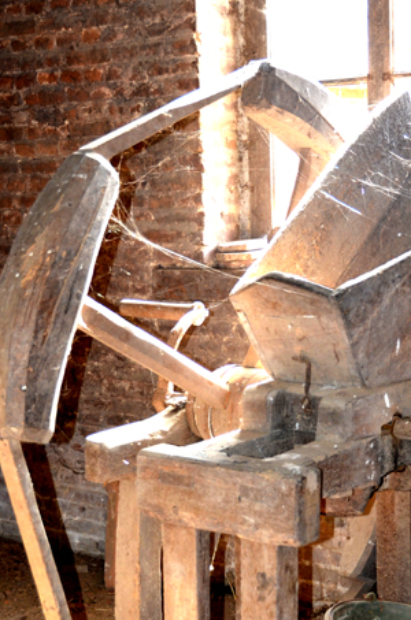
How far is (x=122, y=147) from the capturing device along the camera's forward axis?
2.65 meters

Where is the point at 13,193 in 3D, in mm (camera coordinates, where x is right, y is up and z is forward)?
(-1087, 652, 5184)

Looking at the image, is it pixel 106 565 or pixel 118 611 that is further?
pixel 106 565

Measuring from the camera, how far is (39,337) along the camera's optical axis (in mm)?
2284

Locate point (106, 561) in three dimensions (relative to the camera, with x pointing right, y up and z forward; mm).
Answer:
(-533, -1347, 4689)

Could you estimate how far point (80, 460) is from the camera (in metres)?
5.11

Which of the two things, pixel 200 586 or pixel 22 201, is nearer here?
pixel 200 586

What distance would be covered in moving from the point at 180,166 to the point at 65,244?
2273 mm

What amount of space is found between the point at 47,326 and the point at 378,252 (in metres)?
1.36

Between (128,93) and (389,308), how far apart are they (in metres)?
2.54

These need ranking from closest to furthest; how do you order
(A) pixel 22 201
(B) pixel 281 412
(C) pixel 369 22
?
(B) pixel 281 412
(C) pixel 369 22
(A) pixel 22 201

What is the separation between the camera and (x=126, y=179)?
188 inches

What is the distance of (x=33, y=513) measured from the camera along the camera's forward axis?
2344mm

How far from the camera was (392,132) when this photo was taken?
10.3ft

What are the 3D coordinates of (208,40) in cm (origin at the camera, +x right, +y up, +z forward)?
(2, 131, 449)

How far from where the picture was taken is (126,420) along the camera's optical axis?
16.1 feet

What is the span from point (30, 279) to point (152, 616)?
134cm

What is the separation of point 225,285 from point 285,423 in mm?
1784

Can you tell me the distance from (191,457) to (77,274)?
0.58 m

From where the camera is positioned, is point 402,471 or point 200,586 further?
point 402,471

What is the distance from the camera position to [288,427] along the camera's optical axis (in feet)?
8.89

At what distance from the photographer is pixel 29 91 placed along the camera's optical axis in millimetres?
5045

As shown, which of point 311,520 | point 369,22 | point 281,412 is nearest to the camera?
point 311,520
